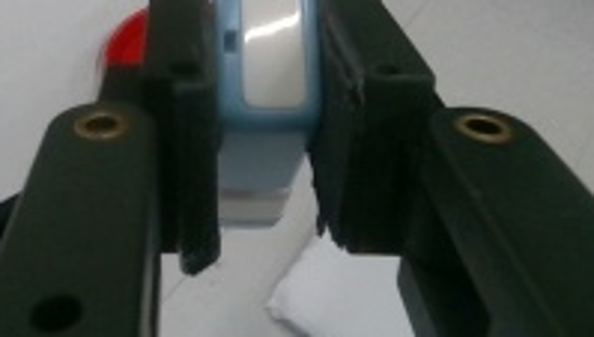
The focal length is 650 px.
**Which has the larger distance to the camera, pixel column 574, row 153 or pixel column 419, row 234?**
That would be pixel column 574, row 153.

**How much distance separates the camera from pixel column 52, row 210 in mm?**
Its depth is about 64 millimetres.

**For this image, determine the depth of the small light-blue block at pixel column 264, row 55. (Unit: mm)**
Approximately 102 millimetres.

